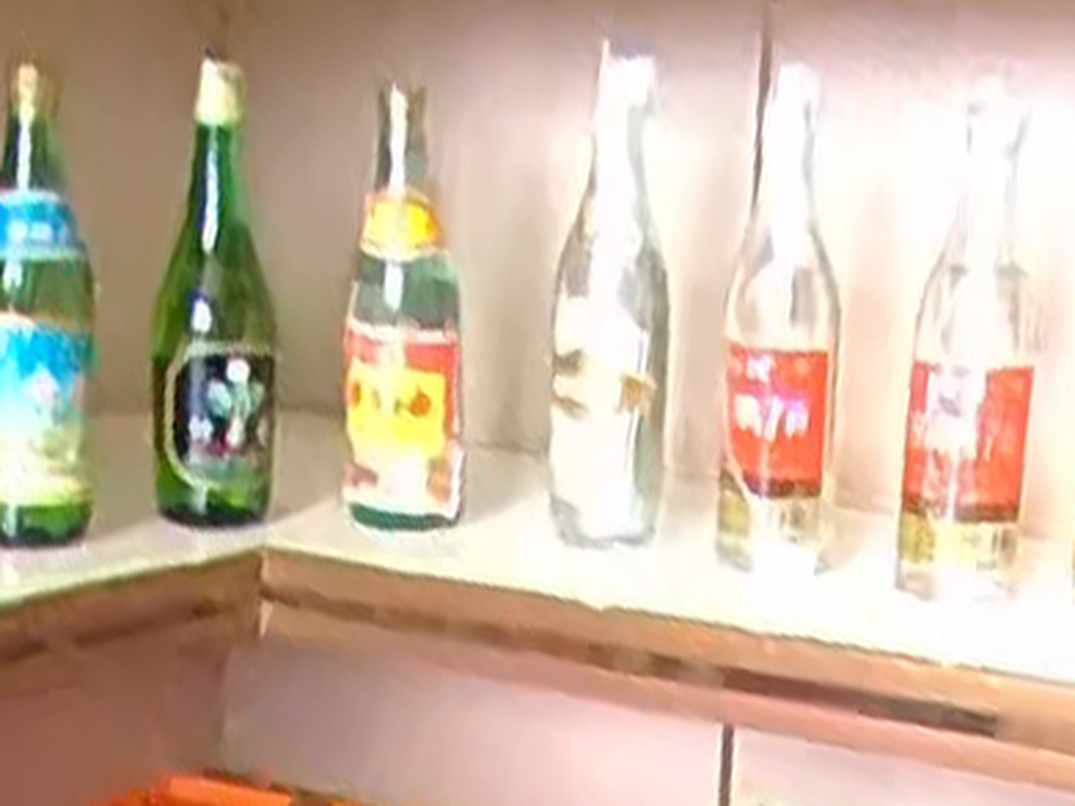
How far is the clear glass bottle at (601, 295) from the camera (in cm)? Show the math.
Endpoints: (617, 50), (604, 546)
Physical span ≈ 28.6 cm
Apparent span = √((617 - 604)² + (546 - 50)²) = 496 px
Focal length ≈ 2080 px
Distance = focal length · physical span / apparent span = 2080 · 28.6 / 496 = 119.9 cm
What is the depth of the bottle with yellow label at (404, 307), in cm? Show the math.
Endpoints: (401, 83), (401, 532)
Physical span ≈ 26.6 cm
Apparent span = 532 - 83 = 449 px
Distance = focal length · physical span / apparent span = 2080 · 26.6 / 449 = 123.2 cm
